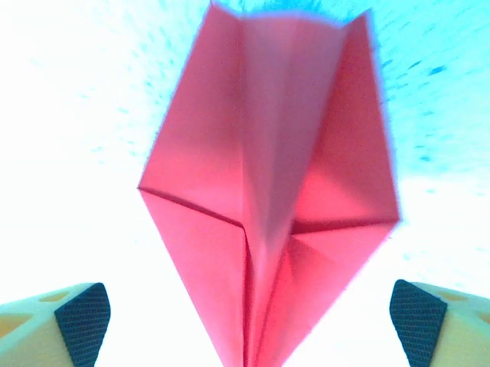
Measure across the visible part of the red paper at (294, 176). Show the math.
Real size ~ 11.1 cm
Edges: (144, 200), (389, 162)
Size in pixels = sqrt((389 - 144)**2 + (200 - 162)**2) = 248 px
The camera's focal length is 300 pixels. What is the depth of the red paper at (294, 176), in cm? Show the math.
Depth = focal length * real size / size in pixels = 300 * 11.1 / 248 = 13.4 cm
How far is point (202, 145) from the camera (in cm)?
14.3
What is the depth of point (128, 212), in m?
0.161
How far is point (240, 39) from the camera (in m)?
0.141
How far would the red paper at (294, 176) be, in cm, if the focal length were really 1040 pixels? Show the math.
Depth = focal length * real size / size in pixels = 1040 * 11.1 / 248 = 46.5 cm
